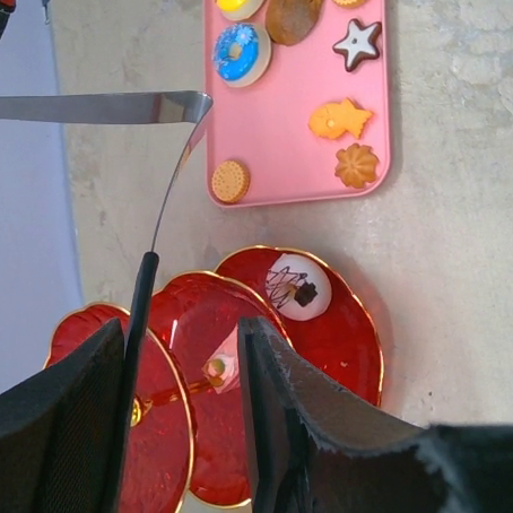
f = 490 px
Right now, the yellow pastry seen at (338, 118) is 0.382 meters from the gripper tips.
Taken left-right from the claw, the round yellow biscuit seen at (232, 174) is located 0.025 meters right.
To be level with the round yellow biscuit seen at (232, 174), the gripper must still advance 0.354 meters.
